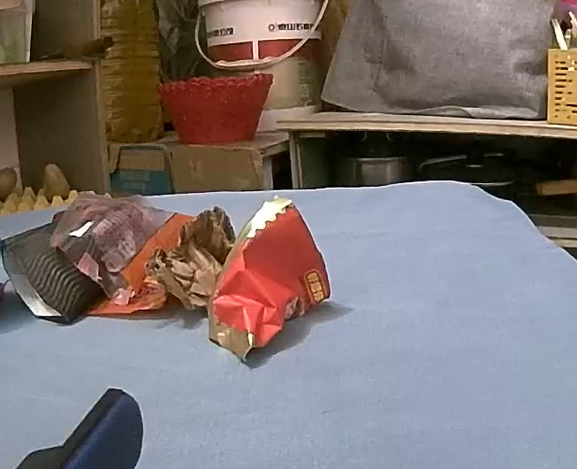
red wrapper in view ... YES.
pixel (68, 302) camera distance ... 356 mm.
